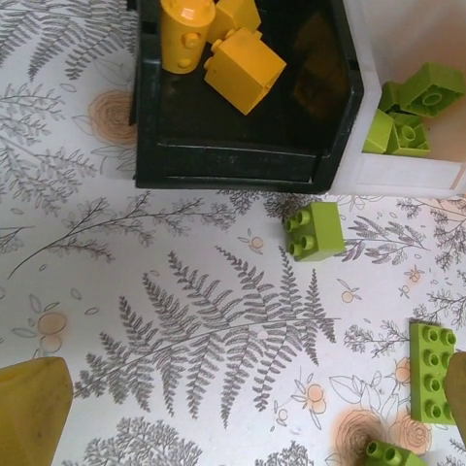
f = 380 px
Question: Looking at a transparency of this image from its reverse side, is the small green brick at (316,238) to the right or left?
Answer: left

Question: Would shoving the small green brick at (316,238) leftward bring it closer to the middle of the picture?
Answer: yes

